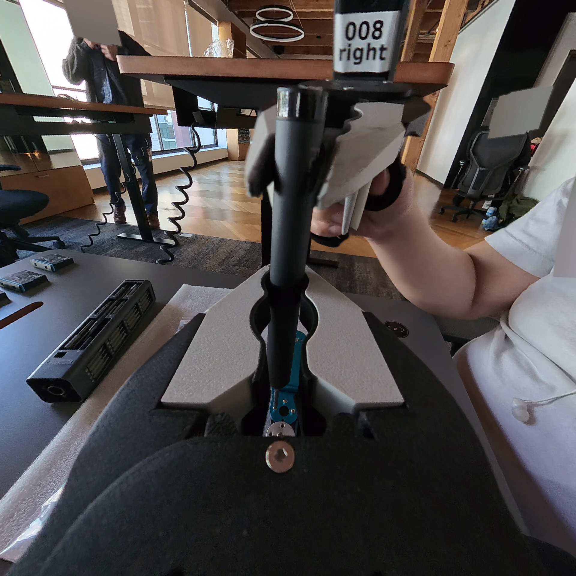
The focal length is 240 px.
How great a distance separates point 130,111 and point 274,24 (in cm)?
409.0

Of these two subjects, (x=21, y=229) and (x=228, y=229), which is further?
(x=228, y=229)

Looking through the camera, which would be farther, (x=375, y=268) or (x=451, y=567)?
(x=375, y=268)

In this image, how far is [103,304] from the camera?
302mm

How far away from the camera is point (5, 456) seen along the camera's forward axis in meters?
0.194

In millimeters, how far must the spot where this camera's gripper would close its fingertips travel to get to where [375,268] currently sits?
1969

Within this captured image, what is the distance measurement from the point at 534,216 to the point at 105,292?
602 mm

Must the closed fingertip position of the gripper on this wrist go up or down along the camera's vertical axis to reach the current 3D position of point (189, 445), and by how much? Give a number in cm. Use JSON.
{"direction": "down", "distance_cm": 4.8}

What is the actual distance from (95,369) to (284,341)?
0.236 metres

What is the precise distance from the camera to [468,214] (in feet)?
11.551

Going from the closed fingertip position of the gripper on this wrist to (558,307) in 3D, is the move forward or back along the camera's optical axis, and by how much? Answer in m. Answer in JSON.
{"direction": "forward", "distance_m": 0.098}

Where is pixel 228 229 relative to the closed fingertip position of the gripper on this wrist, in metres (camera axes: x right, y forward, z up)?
(-0.623, 2.366, 0.591)

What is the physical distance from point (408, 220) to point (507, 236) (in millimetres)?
163

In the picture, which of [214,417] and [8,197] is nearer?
[214,417]

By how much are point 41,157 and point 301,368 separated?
12.072ft

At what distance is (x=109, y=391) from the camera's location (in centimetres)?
24.1

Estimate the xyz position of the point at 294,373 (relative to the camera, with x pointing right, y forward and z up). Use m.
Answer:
(0.005, 0.206, -0.072)

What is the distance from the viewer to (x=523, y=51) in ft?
12.844

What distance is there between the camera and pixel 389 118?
0.345 ft

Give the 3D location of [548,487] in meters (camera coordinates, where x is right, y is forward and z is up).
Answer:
(0.222, 0.206, -0.170)

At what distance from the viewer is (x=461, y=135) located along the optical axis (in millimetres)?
4774

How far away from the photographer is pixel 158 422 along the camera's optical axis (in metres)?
0.060

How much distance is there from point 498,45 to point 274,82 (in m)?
6.024

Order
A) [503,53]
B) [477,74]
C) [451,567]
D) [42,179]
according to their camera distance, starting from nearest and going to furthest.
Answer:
[451,567] → [42,179] → [503,53] → [477,74]

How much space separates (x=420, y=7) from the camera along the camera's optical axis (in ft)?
12.746

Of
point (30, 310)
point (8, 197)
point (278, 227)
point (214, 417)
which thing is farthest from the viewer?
point (8, 197)

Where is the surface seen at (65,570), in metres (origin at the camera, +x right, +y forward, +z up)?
(-0.034, 0.037, -0.044)
